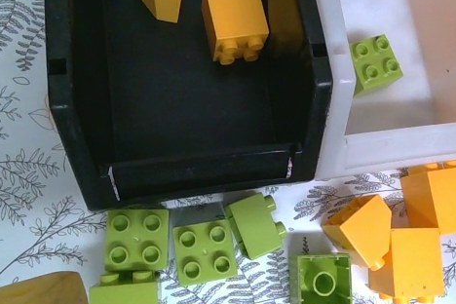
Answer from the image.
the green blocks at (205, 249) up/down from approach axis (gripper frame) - 7 centimeters down
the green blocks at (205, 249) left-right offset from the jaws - 4 centimeters left
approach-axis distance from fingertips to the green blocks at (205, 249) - 9 centimeters
